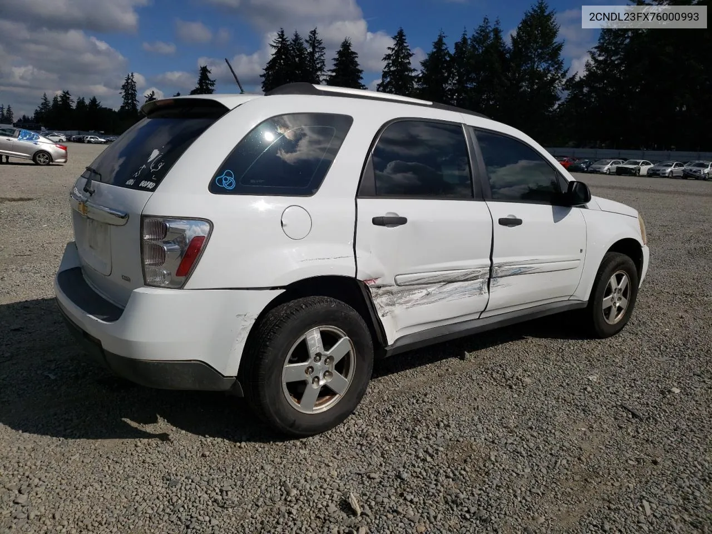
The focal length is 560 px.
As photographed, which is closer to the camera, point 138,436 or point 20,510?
point 20,510

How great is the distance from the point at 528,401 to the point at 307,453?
1.56 metres

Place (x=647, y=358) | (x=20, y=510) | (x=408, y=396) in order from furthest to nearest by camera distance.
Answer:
(x=647, y=358)
(x=408, y=396)
(x=20, y=510)

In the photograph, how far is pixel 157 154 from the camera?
118 inches

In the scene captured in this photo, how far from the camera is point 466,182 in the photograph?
3.80 meters

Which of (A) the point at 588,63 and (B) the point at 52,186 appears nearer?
(B) the point at 52,186

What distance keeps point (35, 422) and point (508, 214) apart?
3.22m

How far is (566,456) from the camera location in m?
3.05

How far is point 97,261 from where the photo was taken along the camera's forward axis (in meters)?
3.10

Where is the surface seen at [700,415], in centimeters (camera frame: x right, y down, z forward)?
(219, 94, 358)

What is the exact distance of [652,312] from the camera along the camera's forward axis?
19.1ft

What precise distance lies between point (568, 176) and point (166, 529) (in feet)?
12.8

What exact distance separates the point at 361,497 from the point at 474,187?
85.0 inches

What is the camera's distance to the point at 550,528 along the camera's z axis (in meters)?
2.49

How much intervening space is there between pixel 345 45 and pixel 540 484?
83.4 m

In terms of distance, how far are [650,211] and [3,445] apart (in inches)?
650

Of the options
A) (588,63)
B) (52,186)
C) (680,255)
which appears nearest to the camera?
(680,255)

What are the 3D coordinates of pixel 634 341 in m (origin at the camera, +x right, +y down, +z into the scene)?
(2.46, 0.65, 4.95)

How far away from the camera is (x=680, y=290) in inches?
265

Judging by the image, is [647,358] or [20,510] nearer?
[20,510]

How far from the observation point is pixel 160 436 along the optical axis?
3.11m

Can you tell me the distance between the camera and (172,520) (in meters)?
2.43

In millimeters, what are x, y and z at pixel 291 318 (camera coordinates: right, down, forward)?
(-329, 261, 2857)
